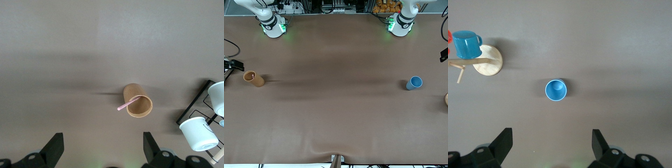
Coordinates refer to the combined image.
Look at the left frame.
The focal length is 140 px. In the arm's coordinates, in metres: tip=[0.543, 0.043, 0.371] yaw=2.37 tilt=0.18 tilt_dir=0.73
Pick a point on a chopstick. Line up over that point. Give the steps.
Chopstick: pixel (128, 103)
Spot straight below the gripper: (110, 71)
Error right in the picture ≈ 0.057 m
Error up in the picture ≈ -0.070 m
Picture right, in the arm's axes = (cos(yaw), sin(yaw)) = (cos(2.37), sin(2.37)) = (-0.717, 0.697)
Picture up, in the arm's axes = (-sin(yaw), cos(yaw)) = (-0.697, -0.717)
Move = error right × picture right + error up × picture up = 0.057 × (-0.717, 0.697) + (-0.070) × (-0.697, -0.717) = (0.008, 0.090) m
Goal = tip + move = (0.543, 0.043) + (0.008, 0.090) = (0.551, 0.133) m
Length of the move = √(0.008² + 0.090²) = 0.090 m
Already lined up (within 0.02 m)? 0.090 ≥ 0.02, so no
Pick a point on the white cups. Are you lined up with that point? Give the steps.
White cups: pixel (199, 133)
Spot straight below the gripper: (110, 71)
Error right in the picture ≈ 0.295 m
Error up in the picture ≈ -0.182 m
Picture right, in the arm's axes = (cos(yaw), sin(yaw)) = (cos(2.37), sin(2.37)) = (-0.717, 0.697)
Picture up, in the arm's axes = (-sin(yaw), cos(yaw)) = (-0.697, -0.717)
Move = error right × picture right + error up × picture up = 0.295 × (-0.717, 0.697) + (-0.182) × (-0.697, -0.717) = (-0.085, 0.336) m
Goal = tip + move = (0.543, 0.043) + (-0.085, 0.336) = (0.458, 0.379) m
Length of the move = √((-0.085)² + 0.336²) = 0.347 m
Lined up (within 0.02 m)? 0.347 ≥ 0.02, so no
